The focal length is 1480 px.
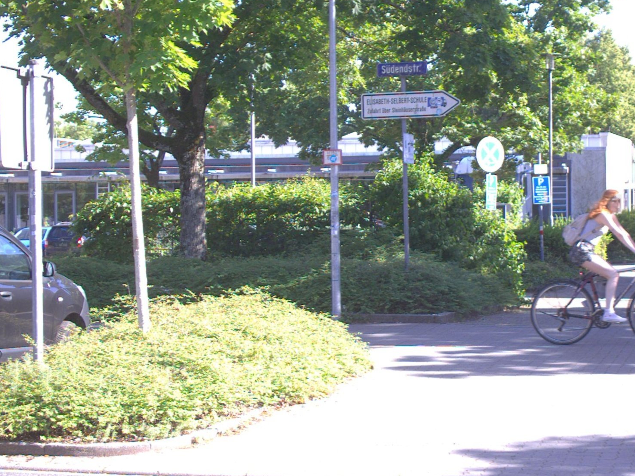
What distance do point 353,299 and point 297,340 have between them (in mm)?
6130

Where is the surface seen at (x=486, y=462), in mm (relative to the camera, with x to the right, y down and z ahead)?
(1135, 1500, 9897)

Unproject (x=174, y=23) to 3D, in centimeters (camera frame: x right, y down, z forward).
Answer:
(-115, -171, 1194)

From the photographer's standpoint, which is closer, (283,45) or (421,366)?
(421,366)

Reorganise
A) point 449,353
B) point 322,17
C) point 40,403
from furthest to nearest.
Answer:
point 322,17
point 449,353
point 40,403

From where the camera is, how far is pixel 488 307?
68.7 feet

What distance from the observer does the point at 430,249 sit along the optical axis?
22.3m

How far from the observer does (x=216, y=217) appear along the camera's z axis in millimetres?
22266

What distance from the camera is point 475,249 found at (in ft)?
74.6

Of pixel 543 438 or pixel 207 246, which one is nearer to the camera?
pixel 543 438

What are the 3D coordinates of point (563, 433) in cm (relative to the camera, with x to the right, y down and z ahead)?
(183, 145, 1100)

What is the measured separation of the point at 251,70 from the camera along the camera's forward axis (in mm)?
20399

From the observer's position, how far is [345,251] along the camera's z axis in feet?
62.3

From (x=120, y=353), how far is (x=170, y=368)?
16.9 inches

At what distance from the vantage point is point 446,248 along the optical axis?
2240cm

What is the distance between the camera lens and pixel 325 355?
12980 mm

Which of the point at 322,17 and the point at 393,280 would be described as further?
the point at 322,17

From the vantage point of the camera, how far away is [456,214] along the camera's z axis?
2222 cm

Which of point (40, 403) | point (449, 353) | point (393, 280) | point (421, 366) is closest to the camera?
point (40, 403)

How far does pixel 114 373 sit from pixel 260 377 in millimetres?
1354

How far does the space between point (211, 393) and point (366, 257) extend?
410 inches

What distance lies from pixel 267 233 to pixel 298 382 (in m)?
10.9

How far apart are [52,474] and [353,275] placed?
10.0 m
